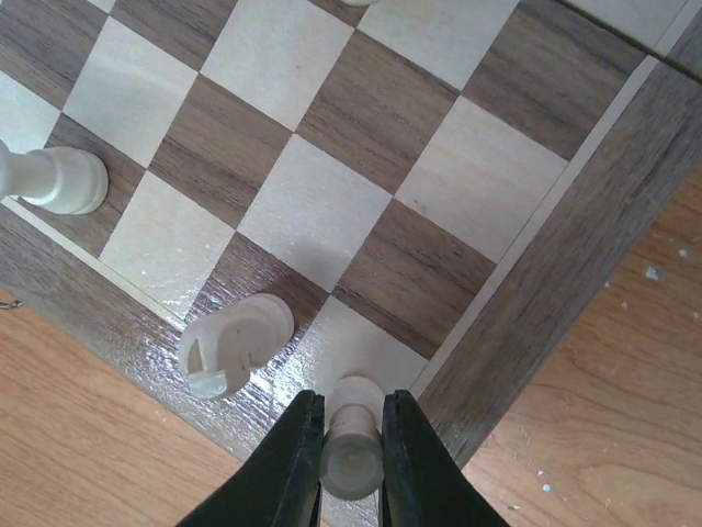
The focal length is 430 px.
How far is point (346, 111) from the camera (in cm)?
10.8
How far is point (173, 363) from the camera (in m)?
0.121
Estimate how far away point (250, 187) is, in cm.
11.3
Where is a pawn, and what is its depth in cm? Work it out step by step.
Position in the image: (61, 180)
Opposite edges: (49, 210), (55, 148)
Size in the image = √((55 - 49)² + (210 - 148)²) = 62 px
True size ≈ 1.6 cm
Depth = focal length × true size / size in the image = 430 × 1.6 / 62 = 11.1 cm
